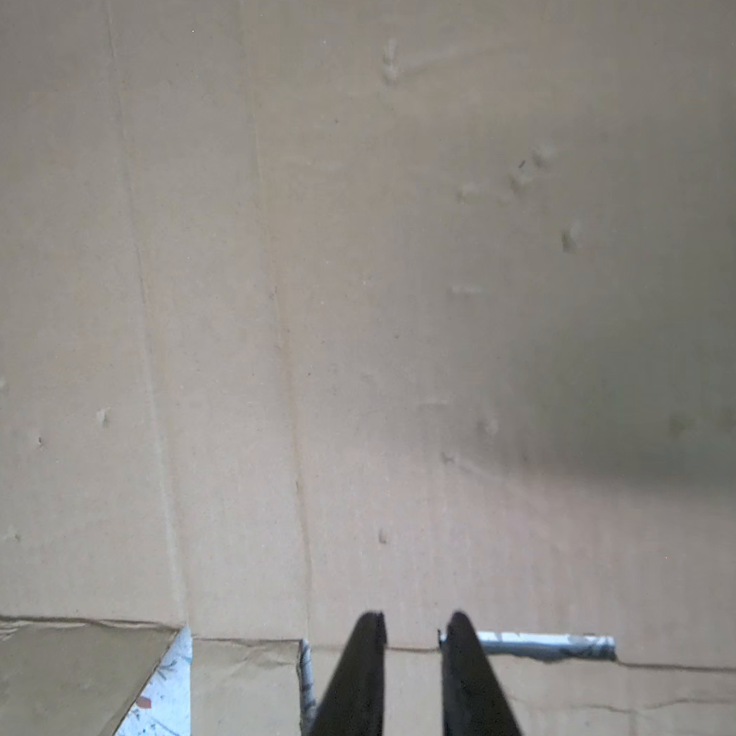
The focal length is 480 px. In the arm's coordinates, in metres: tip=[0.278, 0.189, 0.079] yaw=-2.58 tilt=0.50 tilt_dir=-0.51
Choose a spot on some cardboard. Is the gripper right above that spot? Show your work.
Cardboard: pixel (304, 292)
Where the gripper would land: (459, 519)
Error right in the image ~ -0.055 m
Error up in the image ~ 0.072 m
Image right, in the arm's axes = (cos(yaw), sin(yaw)) = (cos(-2.58), sin(-2.58)) = (-0.846, -0.533)
Image up, in the arm's axes = (-sin(yaw), cos(yaw)) = (0.533, -0.846)
Move = error right * image right + error up * image up = -0.055 * (-0.846, -0.533) + 0.072 * (0.533, -0.846) = (0.085, -0.032) m
Goal = tip + move = (0.278, 0.189) + (0.085, -0.032) = (0.363, 0.157) m
Distance to move = sqrt(0.085**2 + (-0.032)**2) = 0.091 m
Lined up (within 0.02 m)? 0.091 >= 0.02, so no
